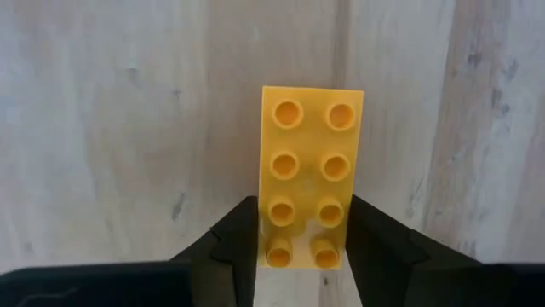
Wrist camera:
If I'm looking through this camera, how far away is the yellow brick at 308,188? Its depth is about 8.9 centimetres.
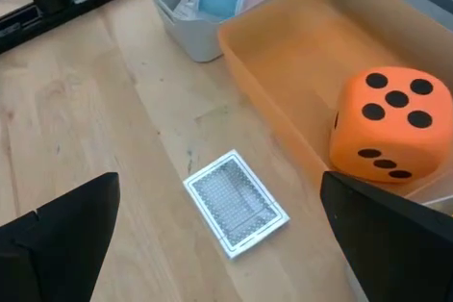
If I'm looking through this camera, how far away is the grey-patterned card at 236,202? Its depth is about 30.2 centimetres.
